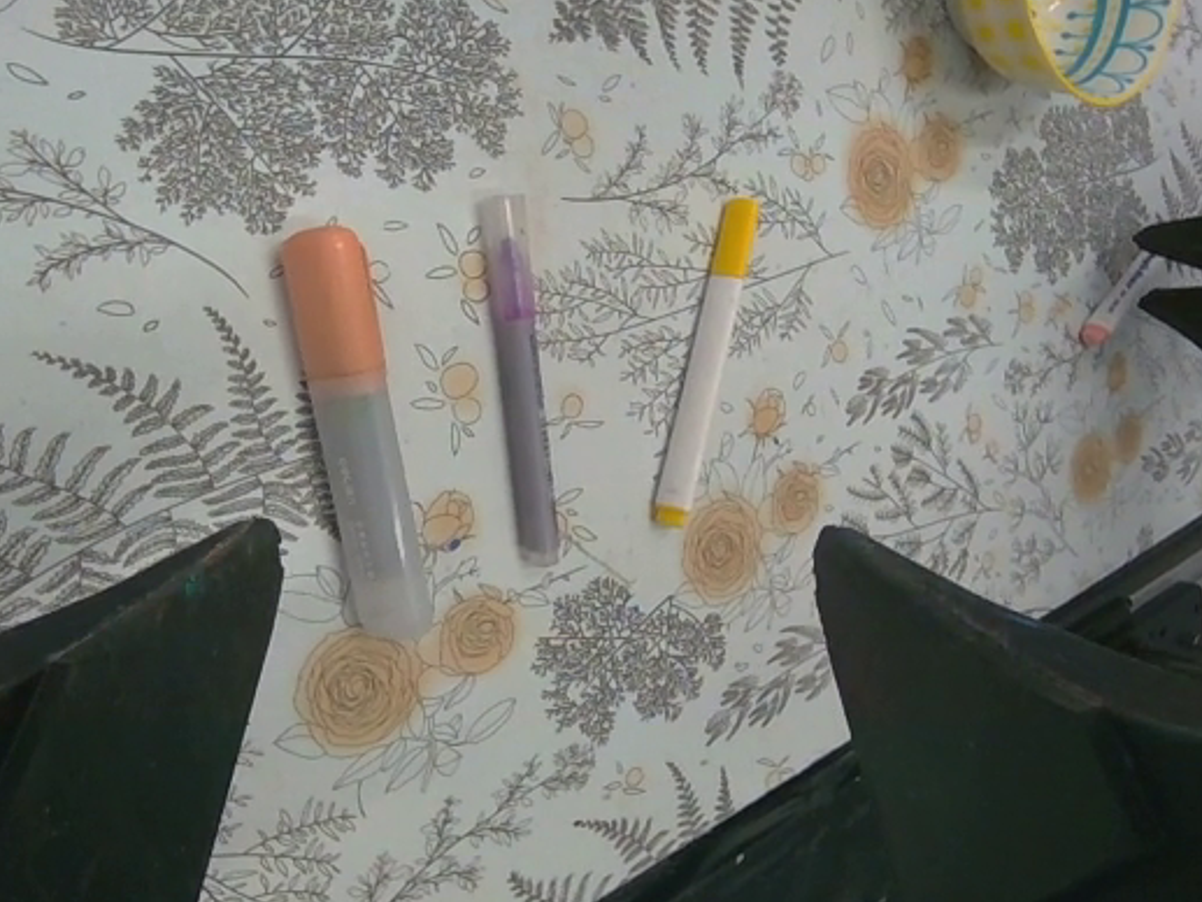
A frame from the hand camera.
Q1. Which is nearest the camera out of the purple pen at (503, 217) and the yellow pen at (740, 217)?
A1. The purple pen

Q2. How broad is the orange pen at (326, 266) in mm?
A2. About 20 millimetres

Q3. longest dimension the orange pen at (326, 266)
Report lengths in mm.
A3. About 115 millimetres

